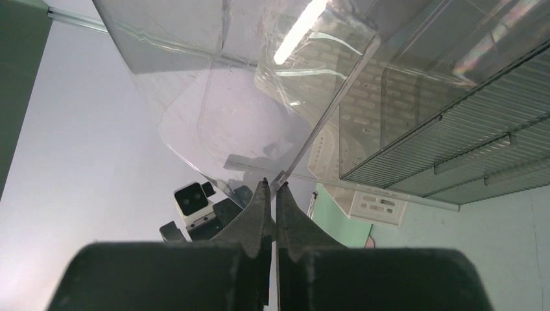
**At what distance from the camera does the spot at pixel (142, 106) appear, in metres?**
about 0.888 m

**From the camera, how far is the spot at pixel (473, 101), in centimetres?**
about 16.4 cm

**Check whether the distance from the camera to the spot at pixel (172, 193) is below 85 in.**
yes

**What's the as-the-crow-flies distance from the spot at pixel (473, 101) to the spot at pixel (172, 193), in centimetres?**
about 87.2 cm

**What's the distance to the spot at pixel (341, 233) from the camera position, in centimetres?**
about 63.2 cm

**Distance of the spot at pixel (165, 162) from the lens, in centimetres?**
about 89.2 cm

